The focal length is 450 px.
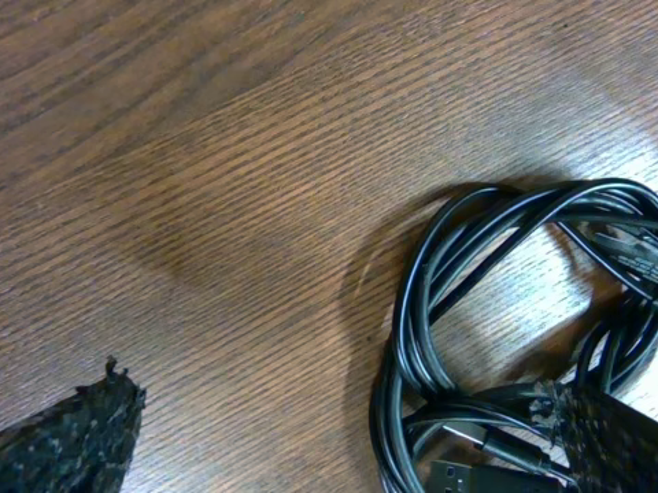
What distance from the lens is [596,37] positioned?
0.130 meters

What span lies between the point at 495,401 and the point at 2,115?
0.148 metres

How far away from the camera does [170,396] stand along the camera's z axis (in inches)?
5.06

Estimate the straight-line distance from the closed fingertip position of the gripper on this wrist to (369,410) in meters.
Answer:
0.046

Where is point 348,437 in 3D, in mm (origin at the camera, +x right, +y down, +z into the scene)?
(6, 60, 139)

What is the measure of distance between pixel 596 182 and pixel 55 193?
0.474 ft

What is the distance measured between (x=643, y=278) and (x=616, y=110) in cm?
5.5

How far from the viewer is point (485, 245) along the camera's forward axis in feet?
0.410

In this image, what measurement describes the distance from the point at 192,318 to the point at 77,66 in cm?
6.9

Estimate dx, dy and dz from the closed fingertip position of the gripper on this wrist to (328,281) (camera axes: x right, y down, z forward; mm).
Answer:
(-6, -24, 35)

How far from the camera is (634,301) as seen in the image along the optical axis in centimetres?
14.4

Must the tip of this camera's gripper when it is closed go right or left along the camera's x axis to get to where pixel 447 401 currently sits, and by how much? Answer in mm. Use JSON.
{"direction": "right", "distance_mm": 28}

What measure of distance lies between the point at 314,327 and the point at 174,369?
41mm

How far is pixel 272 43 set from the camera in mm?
117

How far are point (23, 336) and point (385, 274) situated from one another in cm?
9.8

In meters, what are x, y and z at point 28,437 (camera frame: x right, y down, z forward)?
(-0.045, 0.029, 0.069)

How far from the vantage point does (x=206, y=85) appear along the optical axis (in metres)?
0.117

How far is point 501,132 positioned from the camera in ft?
0.429

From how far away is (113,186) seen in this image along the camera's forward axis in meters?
0.117

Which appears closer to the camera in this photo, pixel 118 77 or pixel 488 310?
pixel 118 77

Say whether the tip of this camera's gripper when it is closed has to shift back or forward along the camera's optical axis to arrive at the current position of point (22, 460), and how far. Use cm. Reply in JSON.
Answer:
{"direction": "back", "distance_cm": 3.0}

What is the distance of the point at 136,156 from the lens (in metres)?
0.117

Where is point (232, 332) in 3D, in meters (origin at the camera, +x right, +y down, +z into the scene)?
(-0.027, 0.024, 0.128)
